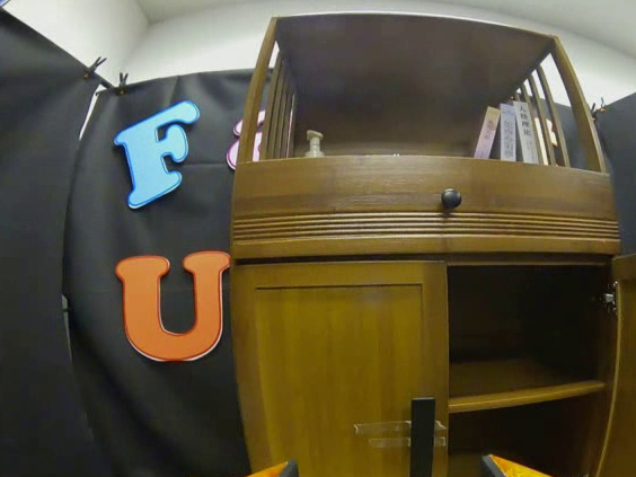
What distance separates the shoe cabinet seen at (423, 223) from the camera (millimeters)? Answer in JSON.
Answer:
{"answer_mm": 430}
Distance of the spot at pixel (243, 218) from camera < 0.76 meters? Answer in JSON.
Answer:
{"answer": true}
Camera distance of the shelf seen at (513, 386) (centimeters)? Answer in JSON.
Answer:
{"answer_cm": 42.9}
